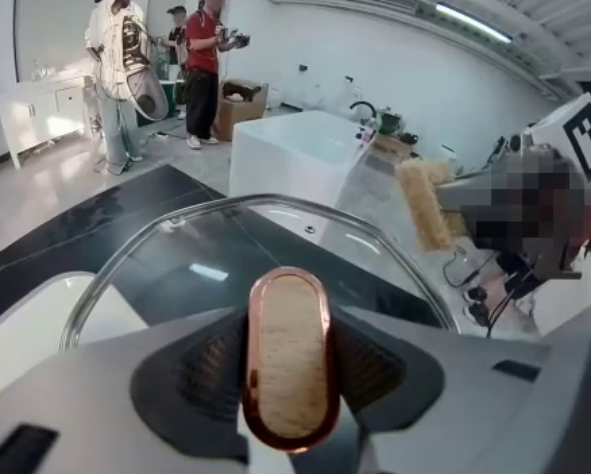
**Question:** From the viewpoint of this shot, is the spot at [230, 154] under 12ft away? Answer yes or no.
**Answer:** yes

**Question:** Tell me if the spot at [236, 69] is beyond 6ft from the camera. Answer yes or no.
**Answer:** yes

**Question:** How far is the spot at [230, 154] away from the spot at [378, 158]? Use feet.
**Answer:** 7.6ft

